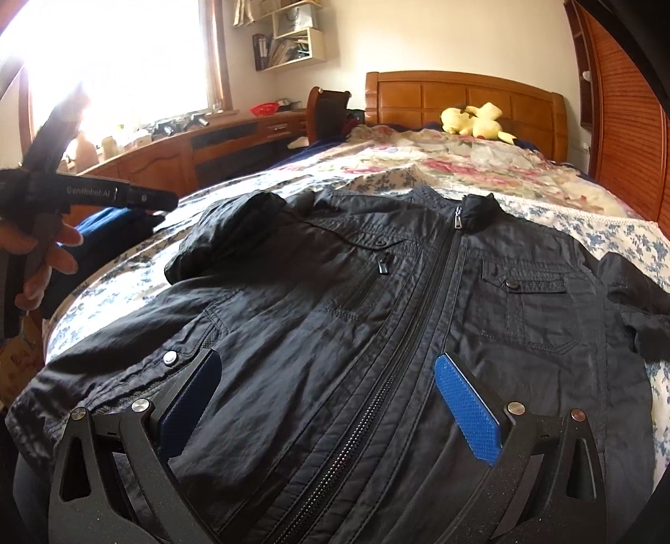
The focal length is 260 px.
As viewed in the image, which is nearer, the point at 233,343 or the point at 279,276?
the point at 233,343

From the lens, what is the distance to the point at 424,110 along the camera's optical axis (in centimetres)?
136.7

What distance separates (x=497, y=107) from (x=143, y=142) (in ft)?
6.31

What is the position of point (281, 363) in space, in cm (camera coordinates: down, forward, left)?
(6.2, 17.6, 3.3)

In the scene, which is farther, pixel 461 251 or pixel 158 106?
pixel 158 106

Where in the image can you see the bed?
(628, 239)

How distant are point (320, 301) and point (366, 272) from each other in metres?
0.07

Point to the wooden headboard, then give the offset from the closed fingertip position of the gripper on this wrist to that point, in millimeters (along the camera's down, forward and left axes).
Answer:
[461,96], offset (-1214, 1075, -870)

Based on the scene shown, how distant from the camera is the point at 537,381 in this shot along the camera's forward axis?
130 millimetres

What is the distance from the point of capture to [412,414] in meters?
0.13

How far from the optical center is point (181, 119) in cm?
112.8

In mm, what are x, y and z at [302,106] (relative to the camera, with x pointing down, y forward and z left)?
(-1463, 1859, 215)

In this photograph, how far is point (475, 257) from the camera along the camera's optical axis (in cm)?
28.2

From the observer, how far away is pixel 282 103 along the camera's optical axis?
181.3cm

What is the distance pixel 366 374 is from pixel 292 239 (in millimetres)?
208

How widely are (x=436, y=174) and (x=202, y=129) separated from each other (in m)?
1.14

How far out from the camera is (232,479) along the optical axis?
92 millimetres

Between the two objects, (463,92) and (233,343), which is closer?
(233,343)

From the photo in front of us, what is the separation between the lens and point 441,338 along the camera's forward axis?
18.4 centimetres

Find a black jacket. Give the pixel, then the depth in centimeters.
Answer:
[377, 293], 24.4 centimeters
